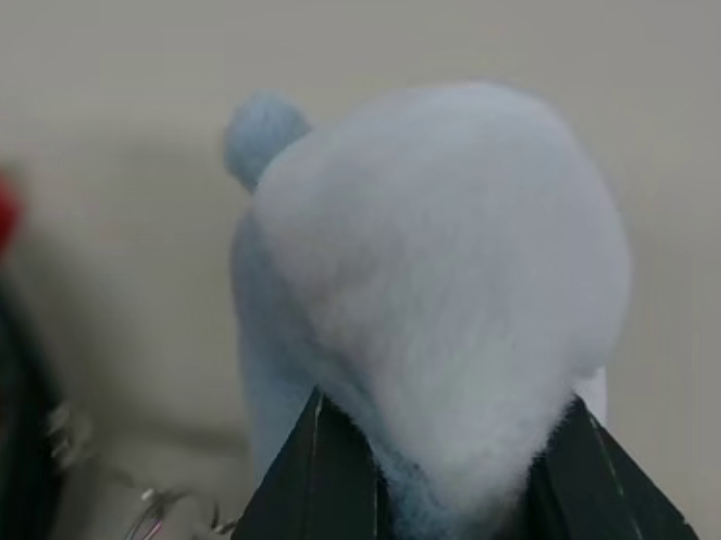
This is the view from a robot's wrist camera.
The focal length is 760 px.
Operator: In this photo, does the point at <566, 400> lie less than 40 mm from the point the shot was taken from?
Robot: No
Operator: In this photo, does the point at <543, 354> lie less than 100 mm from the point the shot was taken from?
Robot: Yes
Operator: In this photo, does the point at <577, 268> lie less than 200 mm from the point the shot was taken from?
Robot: Yes
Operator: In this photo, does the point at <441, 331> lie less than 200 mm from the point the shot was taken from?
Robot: Yes
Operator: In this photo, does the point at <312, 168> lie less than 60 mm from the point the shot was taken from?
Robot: No
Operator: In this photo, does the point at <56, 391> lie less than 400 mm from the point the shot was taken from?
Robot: Yes
